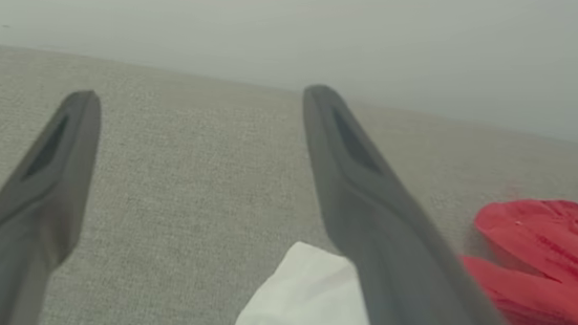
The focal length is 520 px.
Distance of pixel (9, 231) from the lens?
Approximately 6.8 centimeters.
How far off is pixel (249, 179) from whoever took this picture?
Approximately 35.9 centimeters.
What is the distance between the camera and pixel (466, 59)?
Approximately 66.3 centimeters.
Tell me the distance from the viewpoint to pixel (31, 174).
Approximately 7.8 centimeters.
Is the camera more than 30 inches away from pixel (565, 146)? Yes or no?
No.
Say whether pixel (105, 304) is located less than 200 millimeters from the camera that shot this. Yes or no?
No.
